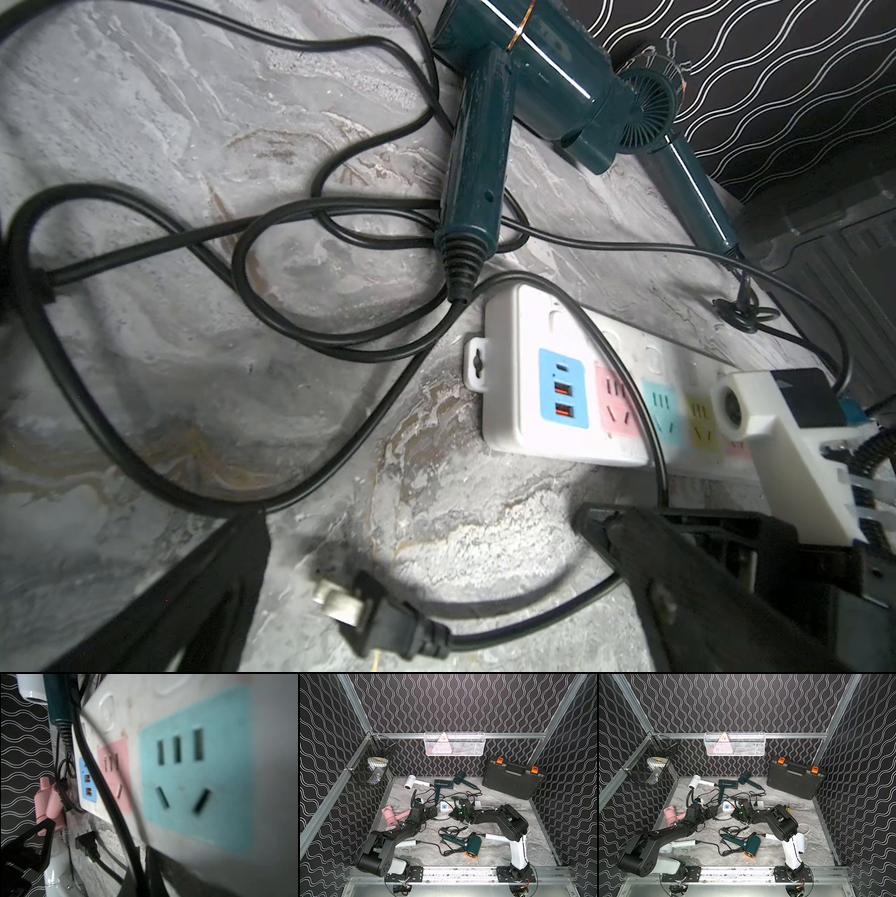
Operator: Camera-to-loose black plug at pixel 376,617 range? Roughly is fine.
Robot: About 123 millimeters.
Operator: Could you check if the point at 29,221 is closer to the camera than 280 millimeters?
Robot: Yep.
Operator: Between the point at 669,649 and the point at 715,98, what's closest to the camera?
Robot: The point at 669,649.
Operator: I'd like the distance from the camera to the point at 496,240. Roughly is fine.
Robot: About 184 millimeters.
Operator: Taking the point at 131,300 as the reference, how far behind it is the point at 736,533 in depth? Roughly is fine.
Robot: About 37 millimeters.
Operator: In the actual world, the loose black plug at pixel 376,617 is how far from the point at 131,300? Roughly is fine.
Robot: About 131 millimeters.
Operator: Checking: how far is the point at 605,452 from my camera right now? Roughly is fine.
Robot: About 194 millimeters.
